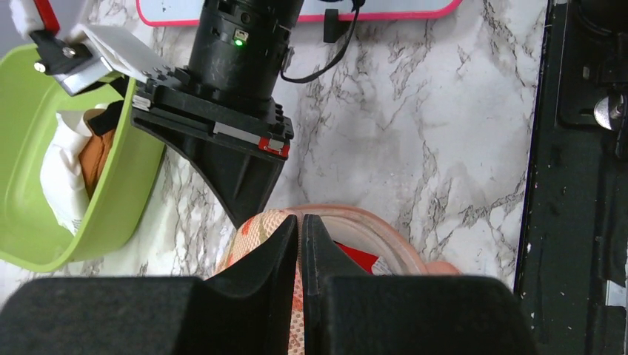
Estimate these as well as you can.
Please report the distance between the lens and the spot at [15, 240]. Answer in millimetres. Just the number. 412
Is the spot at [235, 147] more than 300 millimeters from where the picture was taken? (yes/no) no
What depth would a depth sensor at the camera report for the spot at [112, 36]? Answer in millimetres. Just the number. 200
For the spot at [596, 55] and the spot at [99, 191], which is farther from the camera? spot at [99, 191]
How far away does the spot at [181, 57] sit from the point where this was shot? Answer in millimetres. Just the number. 448
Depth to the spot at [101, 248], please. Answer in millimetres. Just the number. 363
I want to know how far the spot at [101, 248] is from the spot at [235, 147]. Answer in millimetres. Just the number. 268
